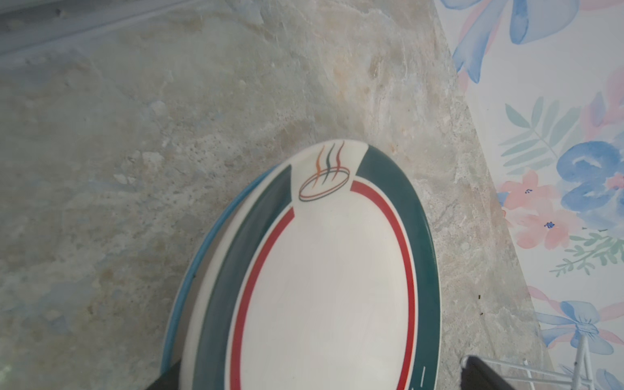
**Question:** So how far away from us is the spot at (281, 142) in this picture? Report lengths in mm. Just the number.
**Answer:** 189

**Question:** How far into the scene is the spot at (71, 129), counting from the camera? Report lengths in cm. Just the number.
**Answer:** 12.7

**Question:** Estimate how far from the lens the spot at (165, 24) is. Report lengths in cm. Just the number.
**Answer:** 15.6

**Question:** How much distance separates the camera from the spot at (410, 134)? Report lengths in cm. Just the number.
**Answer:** 28.8

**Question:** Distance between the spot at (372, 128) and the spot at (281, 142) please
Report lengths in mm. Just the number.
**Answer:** 100

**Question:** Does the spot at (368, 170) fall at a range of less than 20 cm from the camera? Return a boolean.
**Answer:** True

